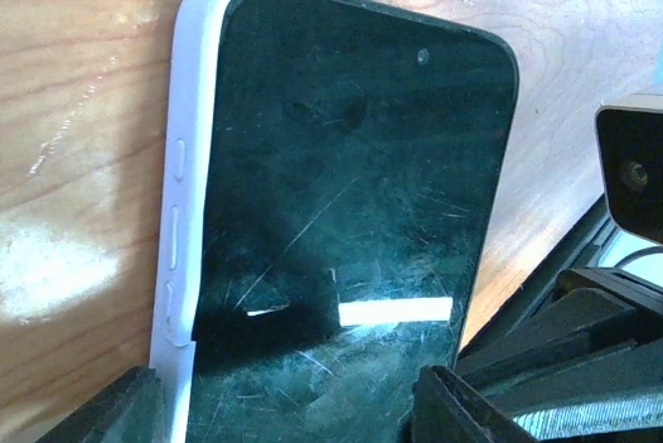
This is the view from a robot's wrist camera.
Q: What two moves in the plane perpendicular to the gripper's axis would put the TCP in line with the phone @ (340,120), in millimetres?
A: The gripper should go 10 millimetres right and 47 millimetres up.
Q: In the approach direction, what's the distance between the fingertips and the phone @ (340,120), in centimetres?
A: Still 2.8 centimetres.
